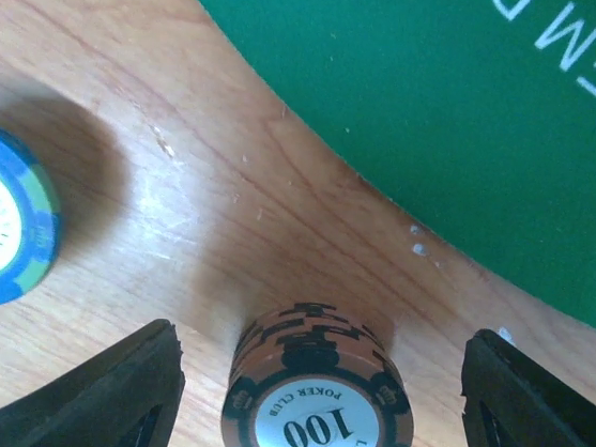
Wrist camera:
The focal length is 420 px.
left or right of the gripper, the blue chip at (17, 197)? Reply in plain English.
Left!
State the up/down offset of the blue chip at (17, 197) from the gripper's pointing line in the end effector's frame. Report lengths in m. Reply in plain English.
Estimate: 0.037 meters up.
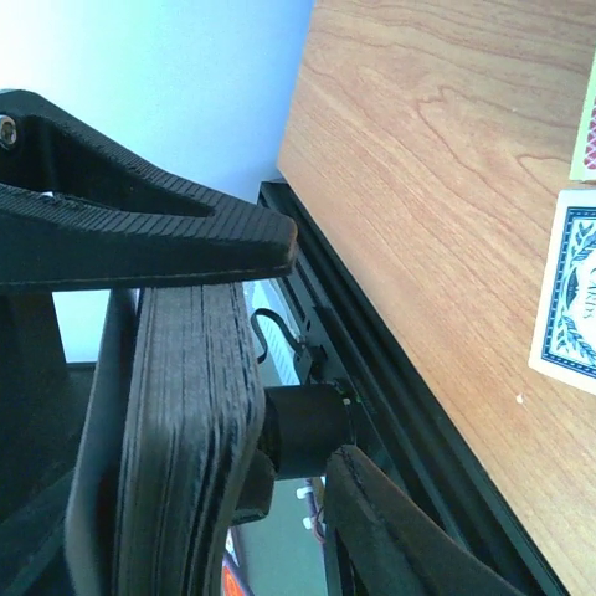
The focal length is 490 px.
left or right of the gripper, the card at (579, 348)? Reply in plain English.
Right!
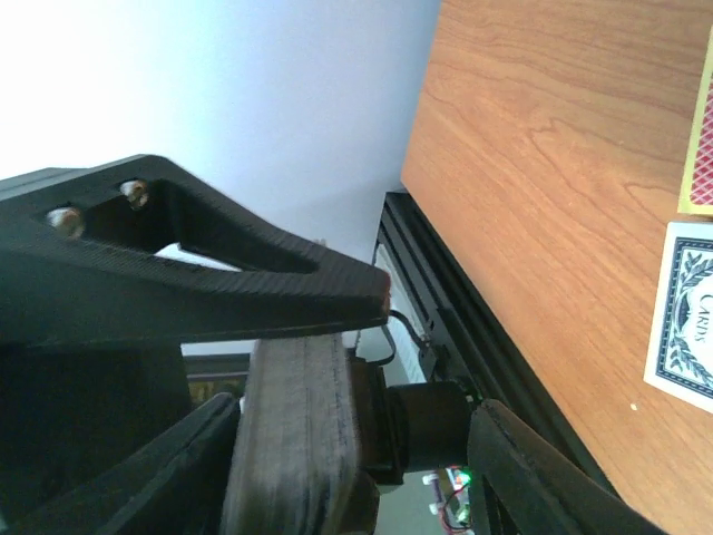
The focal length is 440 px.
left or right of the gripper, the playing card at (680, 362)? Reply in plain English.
Right!
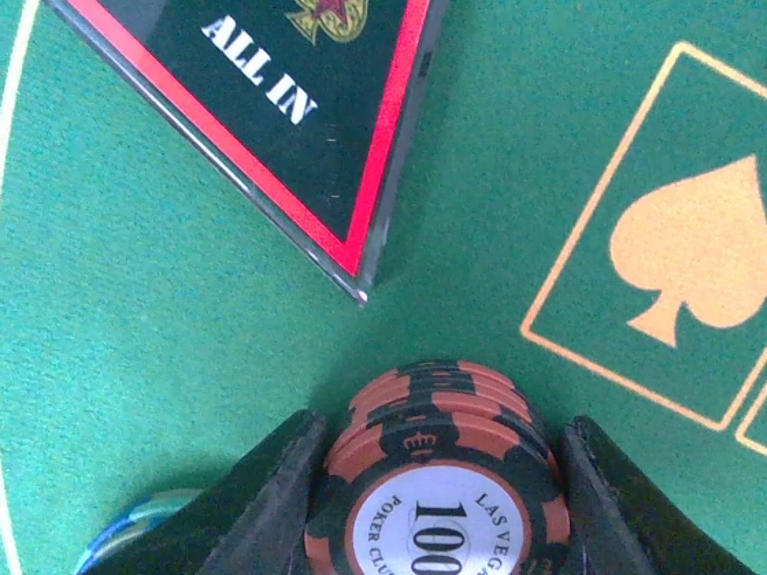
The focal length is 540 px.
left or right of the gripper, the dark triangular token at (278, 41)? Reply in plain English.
Left!
